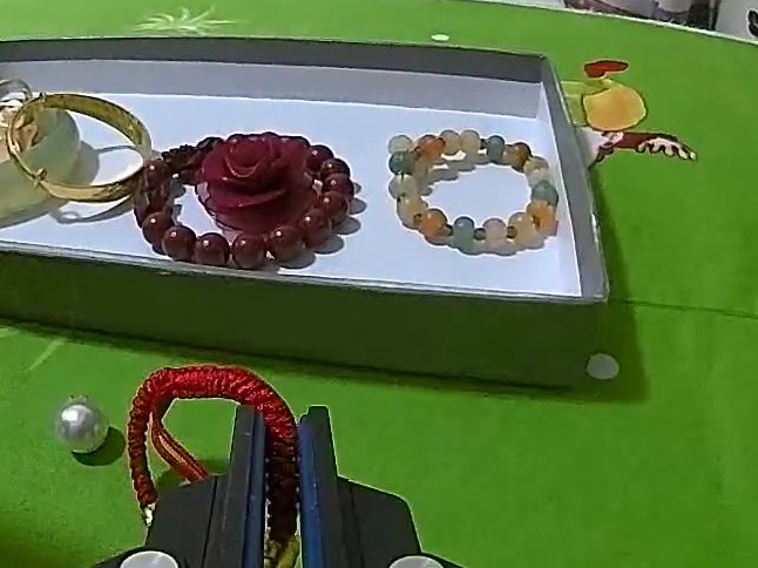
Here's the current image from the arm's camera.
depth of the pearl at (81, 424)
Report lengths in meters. Roughly 0.174 m.
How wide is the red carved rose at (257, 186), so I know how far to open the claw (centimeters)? Roughly 4.0 cm.
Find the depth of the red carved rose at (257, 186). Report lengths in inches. Roughly 9.6 in.
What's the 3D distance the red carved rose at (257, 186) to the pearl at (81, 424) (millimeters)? Roughly 105 mm.
